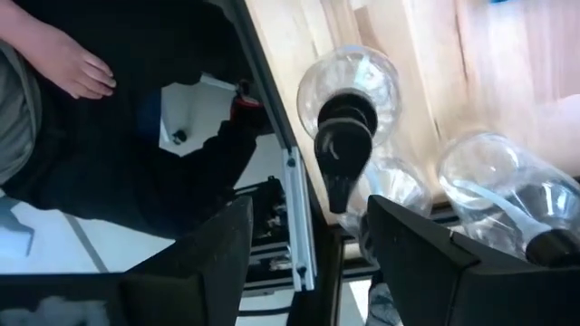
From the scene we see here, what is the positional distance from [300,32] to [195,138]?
3.937 ft

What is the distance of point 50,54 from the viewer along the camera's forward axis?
480 mm

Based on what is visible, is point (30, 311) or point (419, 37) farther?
point (419, 37)

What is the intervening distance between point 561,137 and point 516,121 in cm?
4.3

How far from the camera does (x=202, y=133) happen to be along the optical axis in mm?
1390

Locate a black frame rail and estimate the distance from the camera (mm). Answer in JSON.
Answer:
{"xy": [265, 83], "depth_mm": 325}

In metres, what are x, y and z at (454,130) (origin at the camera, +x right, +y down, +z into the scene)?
(0.169, -0.032, 0.300)

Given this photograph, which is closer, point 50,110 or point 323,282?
point 323,282

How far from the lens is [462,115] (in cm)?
29.3

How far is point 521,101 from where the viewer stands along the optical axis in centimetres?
27.7

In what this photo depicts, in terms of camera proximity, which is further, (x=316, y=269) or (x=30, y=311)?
(x=316, y=269)

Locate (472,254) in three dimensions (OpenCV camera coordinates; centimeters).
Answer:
(4.1, 2.1, 6.5)

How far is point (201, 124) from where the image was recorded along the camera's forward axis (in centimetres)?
137.2

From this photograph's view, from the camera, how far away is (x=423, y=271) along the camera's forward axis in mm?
72

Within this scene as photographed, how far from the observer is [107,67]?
538mm

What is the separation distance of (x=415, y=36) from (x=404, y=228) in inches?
10.06

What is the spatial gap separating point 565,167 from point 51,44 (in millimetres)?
713

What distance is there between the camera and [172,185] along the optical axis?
68.1cm
